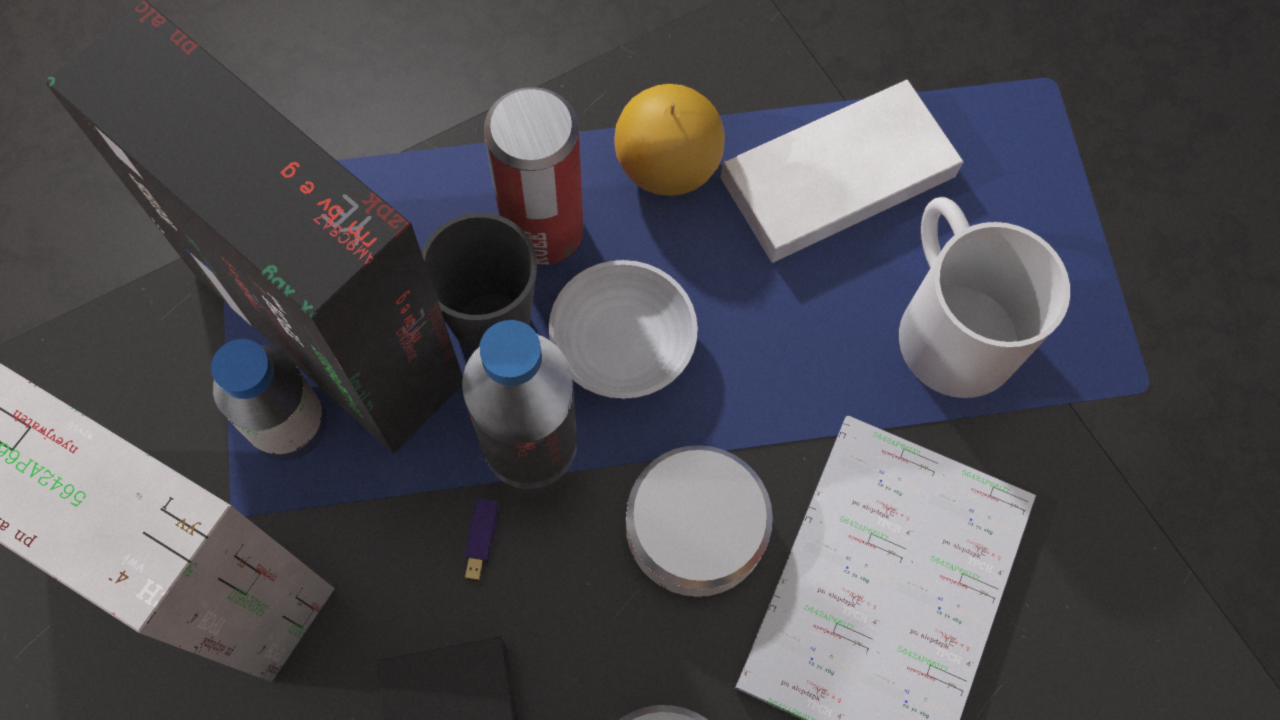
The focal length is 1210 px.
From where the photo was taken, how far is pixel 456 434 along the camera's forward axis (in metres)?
0.749

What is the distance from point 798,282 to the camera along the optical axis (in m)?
0.790

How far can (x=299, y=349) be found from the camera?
67.1cm

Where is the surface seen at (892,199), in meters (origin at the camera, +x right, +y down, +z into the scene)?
(0.166, -0.106, 0.797)

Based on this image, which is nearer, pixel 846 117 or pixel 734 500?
pixel 734 500

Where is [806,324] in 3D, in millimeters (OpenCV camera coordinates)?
(107, -23, 780)

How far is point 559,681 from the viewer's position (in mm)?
700

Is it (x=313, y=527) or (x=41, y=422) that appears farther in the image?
(x=313, y=527)

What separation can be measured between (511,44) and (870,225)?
3.641 ft

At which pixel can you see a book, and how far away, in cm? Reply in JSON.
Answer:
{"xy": [887, 585], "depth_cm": 71.3}

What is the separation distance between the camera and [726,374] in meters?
0.767

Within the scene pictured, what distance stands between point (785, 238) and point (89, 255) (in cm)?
122.3

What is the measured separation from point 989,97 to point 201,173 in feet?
1.762

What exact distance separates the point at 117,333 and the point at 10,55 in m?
1.232

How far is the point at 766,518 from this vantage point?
70.1 centimetres

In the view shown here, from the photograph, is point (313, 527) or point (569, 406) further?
point (313, 527)

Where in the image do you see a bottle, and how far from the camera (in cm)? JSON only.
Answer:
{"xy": [521, 405], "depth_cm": 61.5}

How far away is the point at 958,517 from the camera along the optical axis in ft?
2.390

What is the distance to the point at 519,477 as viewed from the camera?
712 millimetres
